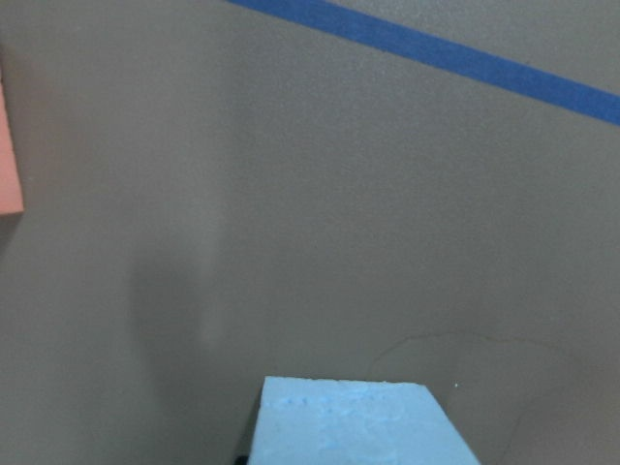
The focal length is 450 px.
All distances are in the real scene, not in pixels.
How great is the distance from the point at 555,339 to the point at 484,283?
0.035 metres

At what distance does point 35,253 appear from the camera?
0.527 ft

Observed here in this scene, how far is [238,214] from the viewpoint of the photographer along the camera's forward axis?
16.1 centimetres

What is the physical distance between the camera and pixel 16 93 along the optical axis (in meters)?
0.157

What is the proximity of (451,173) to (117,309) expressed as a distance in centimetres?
13.1

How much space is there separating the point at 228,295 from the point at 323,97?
0.260 feet

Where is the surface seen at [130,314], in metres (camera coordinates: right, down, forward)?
(-0.066, 0.030, 0.163)

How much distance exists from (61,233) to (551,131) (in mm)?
181

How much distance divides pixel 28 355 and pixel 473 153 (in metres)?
0.178

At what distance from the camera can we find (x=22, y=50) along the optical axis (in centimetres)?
15.6

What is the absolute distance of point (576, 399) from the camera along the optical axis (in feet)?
0.554

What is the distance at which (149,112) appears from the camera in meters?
0.158

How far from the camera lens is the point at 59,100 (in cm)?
15.7

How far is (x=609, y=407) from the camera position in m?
0.169

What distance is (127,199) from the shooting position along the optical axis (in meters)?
0.160

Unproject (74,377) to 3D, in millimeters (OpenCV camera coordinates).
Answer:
(-87, 54, 164)

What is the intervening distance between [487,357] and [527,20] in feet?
0.404

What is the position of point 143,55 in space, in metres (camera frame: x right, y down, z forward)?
(-0.058, -0.062, 0.157)
